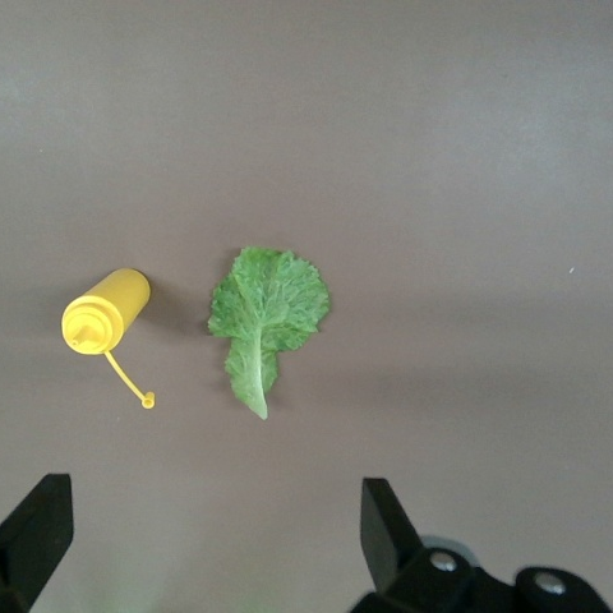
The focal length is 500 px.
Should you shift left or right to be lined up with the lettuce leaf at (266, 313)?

Right.

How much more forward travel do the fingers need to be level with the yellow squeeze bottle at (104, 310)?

21.8 cm.

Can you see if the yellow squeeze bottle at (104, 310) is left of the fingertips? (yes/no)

Yes.

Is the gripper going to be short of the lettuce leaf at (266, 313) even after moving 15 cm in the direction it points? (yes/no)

Yes.

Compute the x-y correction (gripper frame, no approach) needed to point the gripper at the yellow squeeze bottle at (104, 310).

10.1 cm left, then 3.3 cm up.

